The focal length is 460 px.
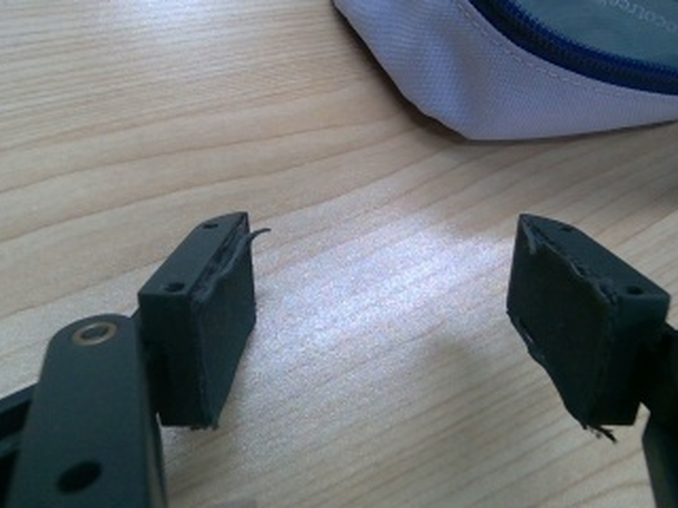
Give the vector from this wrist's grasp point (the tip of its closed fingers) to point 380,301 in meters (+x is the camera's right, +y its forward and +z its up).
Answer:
(0.002, 0.008, -0.017)

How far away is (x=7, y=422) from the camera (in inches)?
2.45

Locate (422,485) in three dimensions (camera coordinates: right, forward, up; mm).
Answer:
(18, 96, -49)

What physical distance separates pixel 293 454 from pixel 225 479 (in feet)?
0.05

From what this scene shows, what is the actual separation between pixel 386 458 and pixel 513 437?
0.03 m

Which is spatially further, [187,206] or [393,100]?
[393,100]

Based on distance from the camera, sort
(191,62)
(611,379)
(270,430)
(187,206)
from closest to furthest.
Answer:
(611,379) → (270,430) → (187,206) → (191,62)

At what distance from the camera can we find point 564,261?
0.07m

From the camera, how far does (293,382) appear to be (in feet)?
0.34

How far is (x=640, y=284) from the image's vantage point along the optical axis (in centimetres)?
6.3

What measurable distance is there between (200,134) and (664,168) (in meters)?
0.16

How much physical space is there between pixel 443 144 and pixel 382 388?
8.1 centimetres

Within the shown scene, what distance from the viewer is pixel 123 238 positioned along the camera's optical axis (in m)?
0.11

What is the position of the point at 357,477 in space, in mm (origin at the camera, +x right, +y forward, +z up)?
(4, 95, -46)

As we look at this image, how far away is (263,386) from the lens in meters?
0.10

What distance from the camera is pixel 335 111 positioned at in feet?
0.48

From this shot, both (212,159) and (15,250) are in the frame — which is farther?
(212,159)

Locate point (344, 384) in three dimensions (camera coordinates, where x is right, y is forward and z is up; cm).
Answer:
(0.1, 10.4, -2.9)

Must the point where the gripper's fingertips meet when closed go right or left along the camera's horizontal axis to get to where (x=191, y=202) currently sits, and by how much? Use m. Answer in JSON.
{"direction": "left", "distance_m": 0.046}

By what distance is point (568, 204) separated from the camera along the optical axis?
5.64 inches

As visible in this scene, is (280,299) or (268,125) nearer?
(280,299)

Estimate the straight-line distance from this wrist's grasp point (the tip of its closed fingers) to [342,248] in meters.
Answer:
0.02

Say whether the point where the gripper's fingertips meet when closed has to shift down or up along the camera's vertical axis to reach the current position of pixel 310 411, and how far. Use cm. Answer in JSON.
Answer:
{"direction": "down", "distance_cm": 3.9}

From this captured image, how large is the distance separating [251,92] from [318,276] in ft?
0.22

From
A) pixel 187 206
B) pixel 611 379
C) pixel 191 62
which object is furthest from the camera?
pixel 191 62

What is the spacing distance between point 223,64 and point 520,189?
0.335 feet

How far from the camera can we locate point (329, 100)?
5.82 inches
